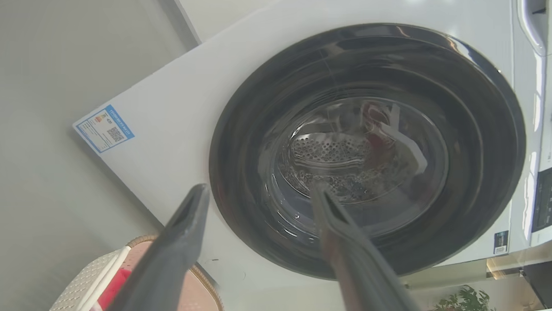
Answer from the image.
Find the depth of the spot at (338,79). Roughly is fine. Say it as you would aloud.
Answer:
thirty-six centimetres
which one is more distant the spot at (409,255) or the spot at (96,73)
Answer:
the spot at (96,73)
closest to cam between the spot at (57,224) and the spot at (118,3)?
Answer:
the spot at (57,224)
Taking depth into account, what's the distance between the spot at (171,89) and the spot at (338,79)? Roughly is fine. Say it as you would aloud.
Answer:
twenty-six centimetres
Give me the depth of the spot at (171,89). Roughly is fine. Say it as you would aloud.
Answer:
forty-one centimetres
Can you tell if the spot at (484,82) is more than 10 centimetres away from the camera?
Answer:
yes
